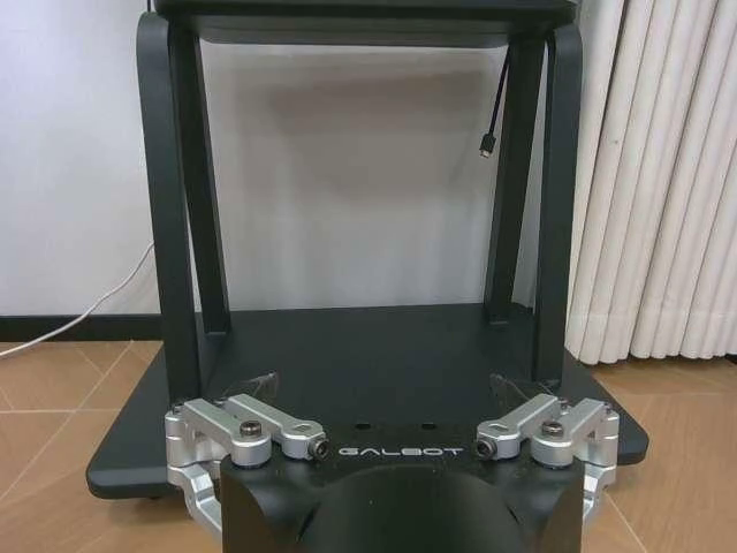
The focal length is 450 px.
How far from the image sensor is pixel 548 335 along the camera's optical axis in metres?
0.658

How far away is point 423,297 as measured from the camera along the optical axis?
96.0 cm

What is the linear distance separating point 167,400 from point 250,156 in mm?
453

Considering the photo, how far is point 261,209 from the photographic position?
875 mm

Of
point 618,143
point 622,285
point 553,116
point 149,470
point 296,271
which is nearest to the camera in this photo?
point 149,470

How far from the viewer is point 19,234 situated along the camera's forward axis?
0.875 metres

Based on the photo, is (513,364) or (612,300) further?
(612,300)

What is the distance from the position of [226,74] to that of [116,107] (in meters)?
0.206

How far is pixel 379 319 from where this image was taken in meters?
0.872

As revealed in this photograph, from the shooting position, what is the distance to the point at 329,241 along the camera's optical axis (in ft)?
2.972

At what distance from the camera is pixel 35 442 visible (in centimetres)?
68.2

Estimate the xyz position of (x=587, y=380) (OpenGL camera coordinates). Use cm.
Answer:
(34.5, -15.5, -68.9)

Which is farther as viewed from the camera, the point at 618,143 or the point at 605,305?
the point at 605,305

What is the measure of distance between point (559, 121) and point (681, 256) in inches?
15.54

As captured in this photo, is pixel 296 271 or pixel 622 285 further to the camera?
pixel 296 271

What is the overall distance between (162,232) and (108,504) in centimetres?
35.9

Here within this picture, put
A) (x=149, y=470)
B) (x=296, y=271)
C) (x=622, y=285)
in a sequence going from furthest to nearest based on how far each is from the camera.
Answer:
(x=296, y=271), (x=622, y=285), (x=149, y=470)

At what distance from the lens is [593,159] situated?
72.9cm

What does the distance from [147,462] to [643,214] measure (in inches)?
32.60

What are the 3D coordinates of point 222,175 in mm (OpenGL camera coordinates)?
(-263, 196, -847)

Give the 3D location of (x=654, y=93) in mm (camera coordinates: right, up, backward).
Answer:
(445, 284, -683)

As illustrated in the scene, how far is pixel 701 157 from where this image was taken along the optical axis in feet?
2.385

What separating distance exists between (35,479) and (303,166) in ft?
2.092
